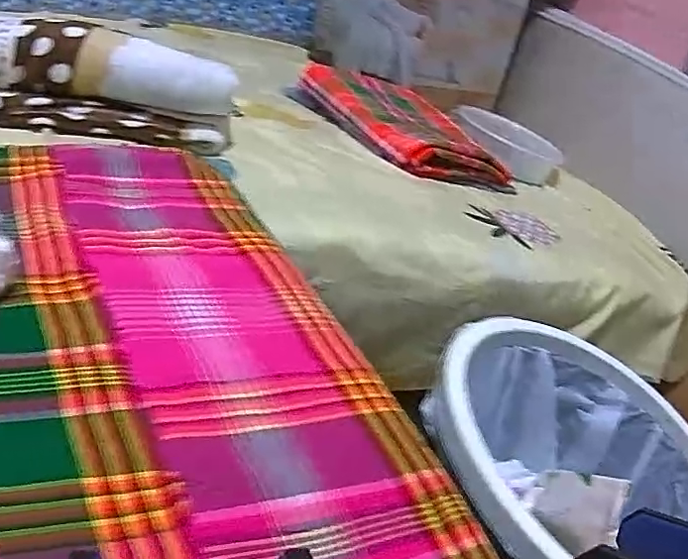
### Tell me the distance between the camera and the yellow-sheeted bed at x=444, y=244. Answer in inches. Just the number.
28.4

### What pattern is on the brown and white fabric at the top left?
Dots

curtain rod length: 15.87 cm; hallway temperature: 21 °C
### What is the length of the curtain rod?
15.87 cm

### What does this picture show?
Brightly coloured plaid cloth and other folded fabrics lie on and beside a bed with a pale yellow sheet, near a white-rimmed bin with a liner.

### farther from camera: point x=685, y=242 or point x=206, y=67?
point x=685, y=242

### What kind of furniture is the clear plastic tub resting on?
A bed

